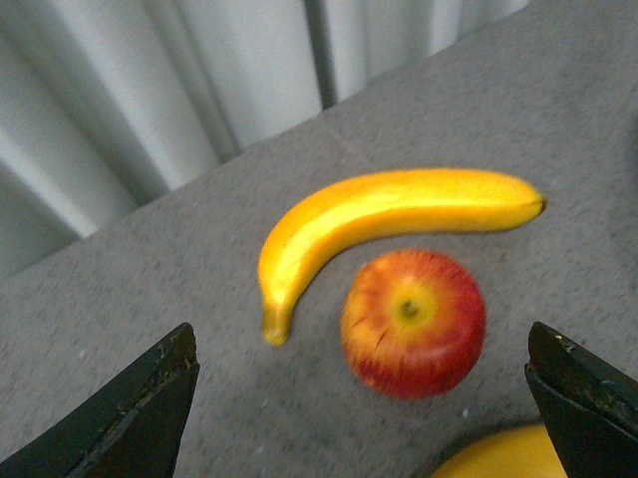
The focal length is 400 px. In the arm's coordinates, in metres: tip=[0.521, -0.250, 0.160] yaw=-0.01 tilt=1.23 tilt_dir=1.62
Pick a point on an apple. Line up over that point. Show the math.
Apple: pixel (413, 318)
Going straight down, the gripper lands at: (374, 451)
Error right in the image ≈ 0.023 m
Error up in the image ≈ 0.038 m
Image right, in the arm's axes = (cos(yaw), sin(yaw)) = (cos(-0.01), sin(-0.01)) = (1.000, -0.010)
Image up, in the arm's axes = (-sin(yaw), cos(yaw)) = (0.010, 1.000)
Move = error right · image right + error up · image up = 0.023 · (1.000, -0.010) + 0.038 · (0.010, 1.000) = (0.023, 0.038) m
New position = tip + move = (0.521, -0.250) + (0.023, 0.038) = (0.544, -0.212) m
Distance to move = √(0.023² + 0.038²) = 0.044 m
Lined up before moving (within 0.02 m)? 0.044 ≥ 0.02, so no
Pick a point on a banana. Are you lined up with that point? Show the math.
Banana: pixel (357, 209)
Going straight down, the gripper lands at: (374, 451)
Error right in the image ≈ 0.002 m
Error up in the image ≈ 0.128 m
Image right, in the arm's axes = (cos(yaw), sin(yaw)) = (cos(-0.01), sin(-0.01)) = (1.000, -0.010)
Image up, in the arm's axes = (-sin(yaw), cos(yaw)) = (0.010, 1.000)
Move = error right · image right + error up · image up = 0.002 · (1.000, -0.010) + 0.128 · (0.010, 1.000) = (0.003, 0.128) m
New position = tip + move = (0.521, -0.250) + (0.003, 0.128) = (0.524, -0.122) m
Distance to move = √(0.003² + 0.128²) = 0.128 m
Lined up (within 0.02 m)? 0.128 ≥ 0.02, so no
